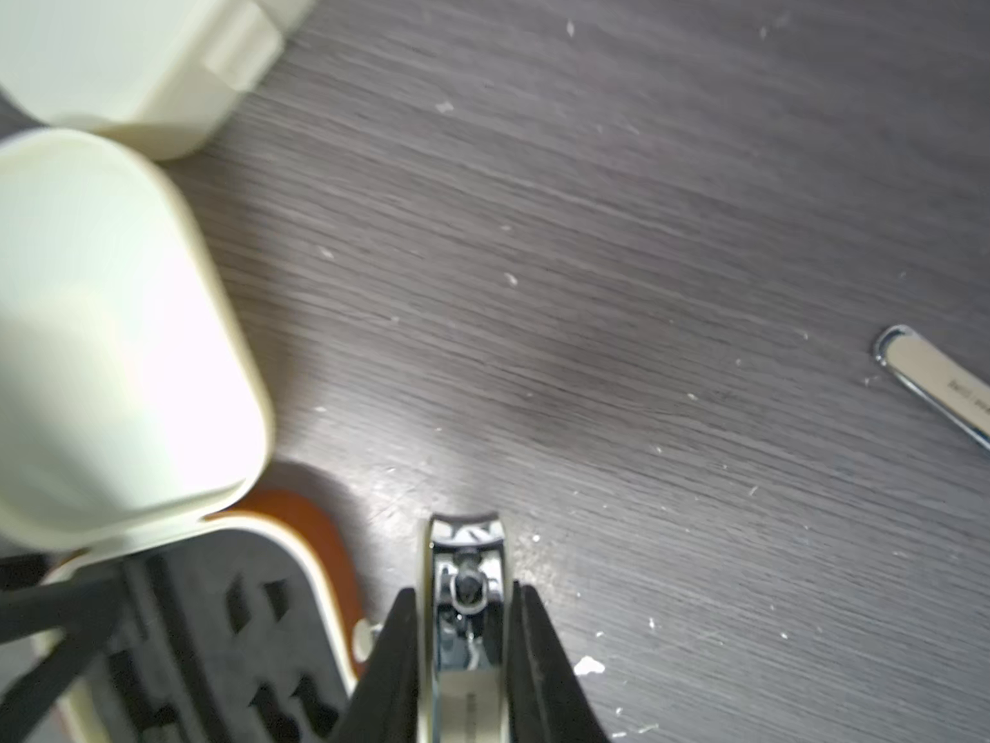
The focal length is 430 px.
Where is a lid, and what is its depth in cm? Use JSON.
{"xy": [70, 381], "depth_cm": 13.9}
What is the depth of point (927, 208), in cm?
13.0
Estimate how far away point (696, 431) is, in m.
0.143
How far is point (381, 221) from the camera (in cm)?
14.0
